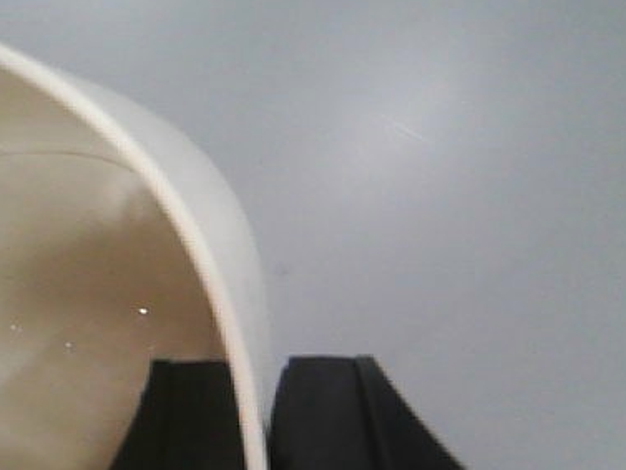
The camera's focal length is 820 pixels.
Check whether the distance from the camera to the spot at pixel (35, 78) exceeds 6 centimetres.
Yes
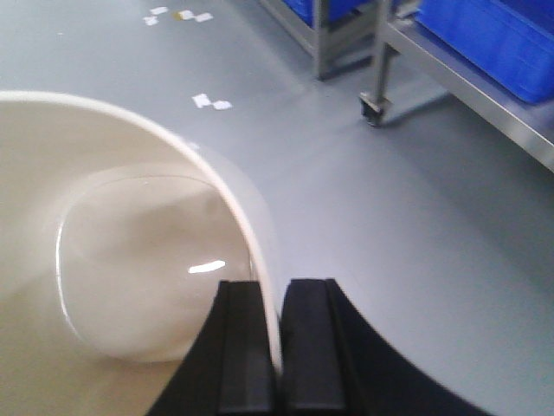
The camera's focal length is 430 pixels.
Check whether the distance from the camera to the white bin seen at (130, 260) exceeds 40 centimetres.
No
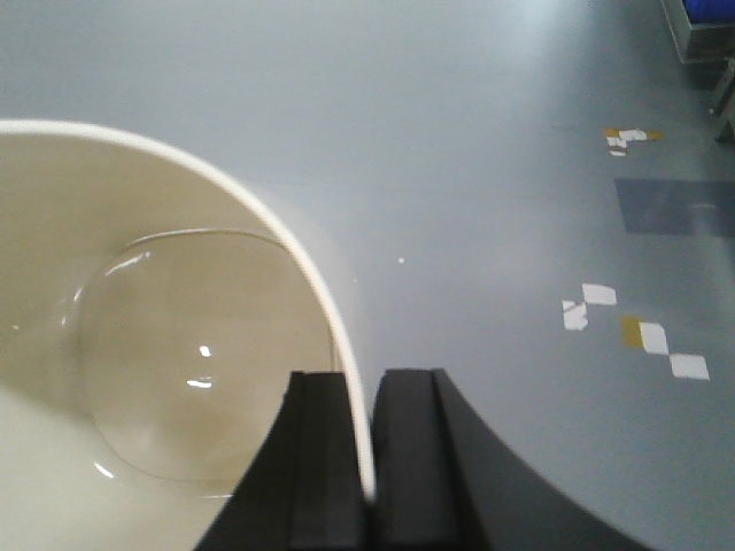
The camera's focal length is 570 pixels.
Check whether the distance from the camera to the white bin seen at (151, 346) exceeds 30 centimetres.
No
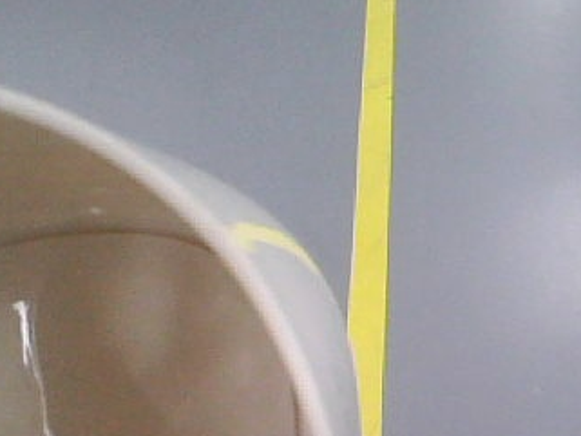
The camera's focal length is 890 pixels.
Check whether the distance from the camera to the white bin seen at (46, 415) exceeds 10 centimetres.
Yes
